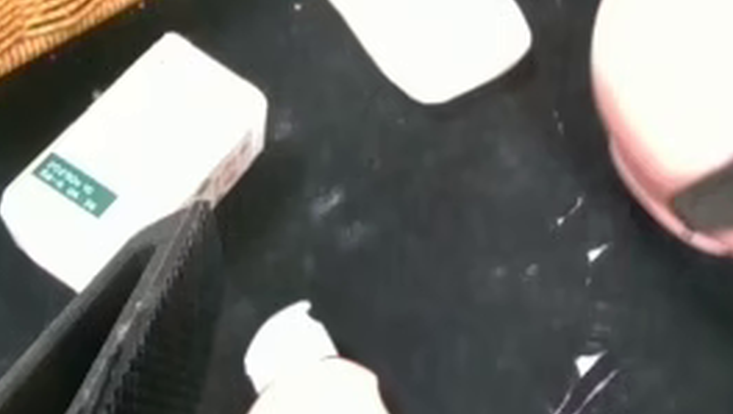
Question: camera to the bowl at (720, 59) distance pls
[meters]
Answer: 0.240 m

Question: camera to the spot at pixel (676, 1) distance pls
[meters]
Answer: 0.247 m

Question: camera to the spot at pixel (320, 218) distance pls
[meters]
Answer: 0.331 m

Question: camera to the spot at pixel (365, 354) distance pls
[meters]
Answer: 0.310 m

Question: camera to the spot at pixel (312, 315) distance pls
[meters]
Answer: 0.313 m

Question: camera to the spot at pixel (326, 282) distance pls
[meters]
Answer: 0.320 m

